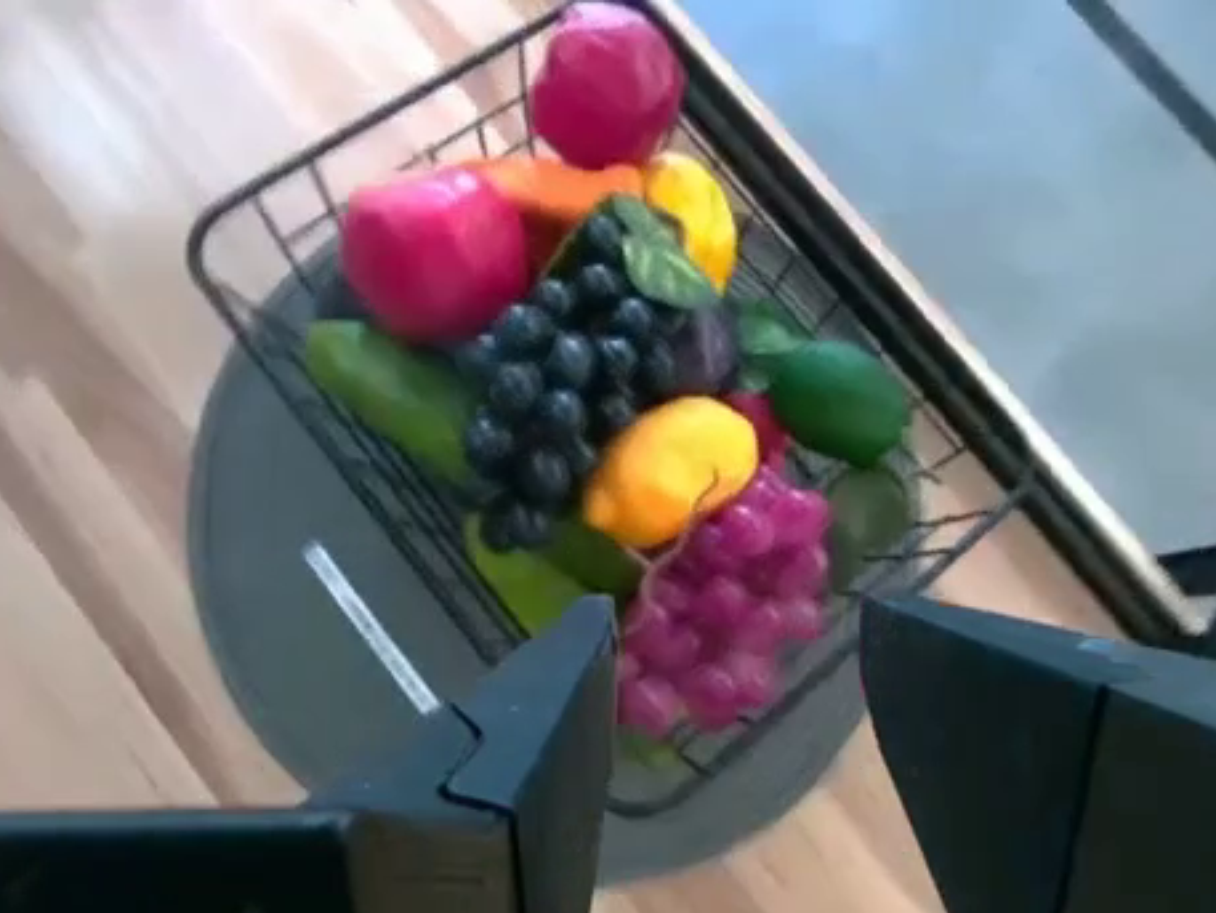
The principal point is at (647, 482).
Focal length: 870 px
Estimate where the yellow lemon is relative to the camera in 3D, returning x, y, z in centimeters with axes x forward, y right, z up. (30.9, 0.4, 0.7)
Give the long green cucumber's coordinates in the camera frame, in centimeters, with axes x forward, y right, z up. (32.9, -10.2, 3.1)
